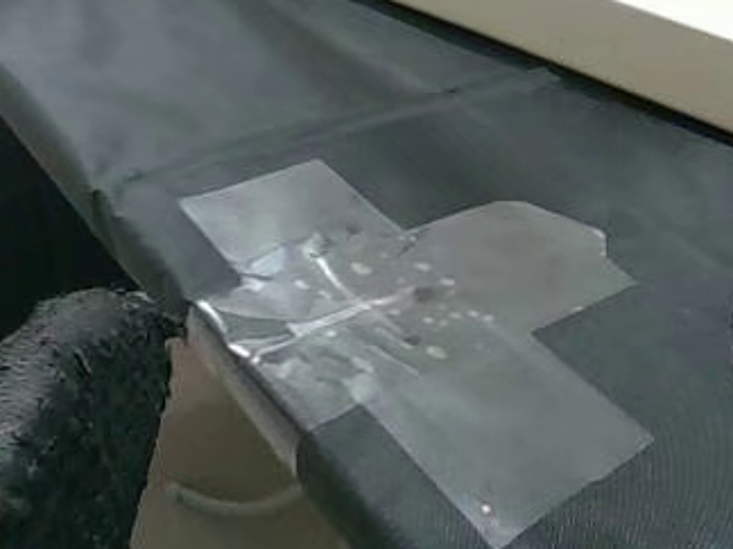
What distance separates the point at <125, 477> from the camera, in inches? Looking through the camera, the point at <125, 477> is about 3.4in away.
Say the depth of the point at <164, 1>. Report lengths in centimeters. The point at <164, 1> is at a depth of 44.4cm.
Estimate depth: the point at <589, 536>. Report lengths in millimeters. The point at <589, 536> has a depth from the camera of 200mm.
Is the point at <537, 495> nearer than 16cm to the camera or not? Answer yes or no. no
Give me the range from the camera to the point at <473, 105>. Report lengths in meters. The camera sees the point at <473, 105> at a depth of 0.376m.
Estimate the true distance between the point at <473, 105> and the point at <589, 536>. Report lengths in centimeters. As the crow flies, the point at <473, 105> to the point at <589, 536> is 21.6cm.
